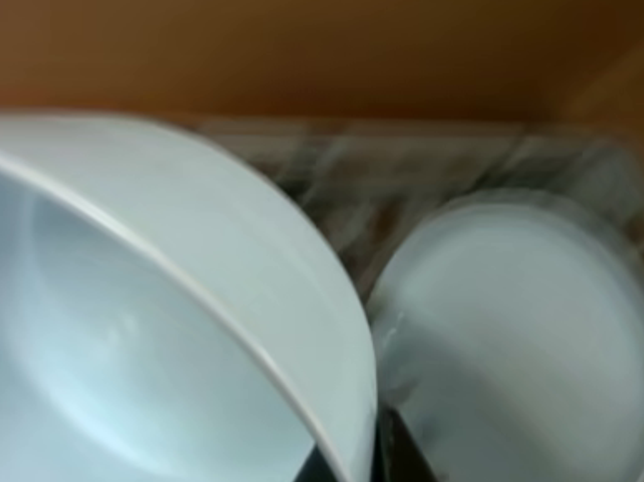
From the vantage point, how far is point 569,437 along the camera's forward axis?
28.3 cm

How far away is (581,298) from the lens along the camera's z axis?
0.943ft

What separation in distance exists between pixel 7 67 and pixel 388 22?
281mm

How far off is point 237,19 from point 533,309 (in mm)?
288

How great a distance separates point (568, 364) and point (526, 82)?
384 mm

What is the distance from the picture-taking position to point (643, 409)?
26.4 centimetres

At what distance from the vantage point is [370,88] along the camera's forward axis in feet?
1.71

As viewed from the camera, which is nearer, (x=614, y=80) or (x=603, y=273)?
(x=603, y=273)

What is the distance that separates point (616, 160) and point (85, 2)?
46.0 cm

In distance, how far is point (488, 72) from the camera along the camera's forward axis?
1.765ft

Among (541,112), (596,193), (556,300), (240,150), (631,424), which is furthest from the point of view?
(541,112)

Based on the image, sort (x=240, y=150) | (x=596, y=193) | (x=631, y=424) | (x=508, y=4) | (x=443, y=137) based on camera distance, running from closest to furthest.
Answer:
(x=631, y=424), (x=240, y=150), (x=443, y=137), (x=508, y=4), (x=596, y=193)

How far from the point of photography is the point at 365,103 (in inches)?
21.21

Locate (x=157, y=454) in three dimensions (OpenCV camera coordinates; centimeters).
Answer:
(-4.2, 5.5, 14.3)

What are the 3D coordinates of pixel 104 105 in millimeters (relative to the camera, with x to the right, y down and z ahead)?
(-168, -105, 430)

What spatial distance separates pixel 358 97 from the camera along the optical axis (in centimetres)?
52.7

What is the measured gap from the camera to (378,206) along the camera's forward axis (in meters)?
0.44

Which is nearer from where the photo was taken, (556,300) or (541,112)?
(556,300)

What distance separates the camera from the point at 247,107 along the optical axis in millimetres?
489

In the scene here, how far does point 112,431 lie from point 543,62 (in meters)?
0.55

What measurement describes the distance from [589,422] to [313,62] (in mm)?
344

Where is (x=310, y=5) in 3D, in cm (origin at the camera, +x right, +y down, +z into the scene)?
(-0.8, -17.5, 39.9)
